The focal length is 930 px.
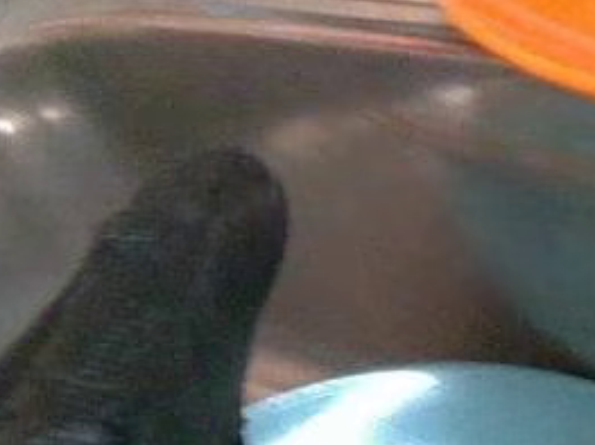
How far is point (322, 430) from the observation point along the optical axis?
0.960ft

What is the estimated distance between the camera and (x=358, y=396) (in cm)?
29.7

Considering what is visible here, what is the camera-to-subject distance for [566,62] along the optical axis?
0.509ft

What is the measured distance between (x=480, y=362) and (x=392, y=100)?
0.304 feet

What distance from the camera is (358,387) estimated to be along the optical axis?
29.9 centimetres

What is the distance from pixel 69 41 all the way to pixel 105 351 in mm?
268

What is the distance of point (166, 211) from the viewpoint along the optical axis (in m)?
0.09

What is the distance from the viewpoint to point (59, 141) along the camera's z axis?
33.2cm

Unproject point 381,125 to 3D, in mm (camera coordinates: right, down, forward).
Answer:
(24, -28, 264)

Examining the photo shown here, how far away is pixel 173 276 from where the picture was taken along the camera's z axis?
0.08m

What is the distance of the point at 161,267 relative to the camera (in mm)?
77

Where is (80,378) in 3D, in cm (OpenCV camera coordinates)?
(-1.5, 1.1, 6.7)

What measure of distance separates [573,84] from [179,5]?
0.19 m

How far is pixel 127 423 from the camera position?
0.210 ft

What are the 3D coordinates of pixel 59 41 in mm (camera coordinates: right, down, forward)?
(-81, -62, 320)
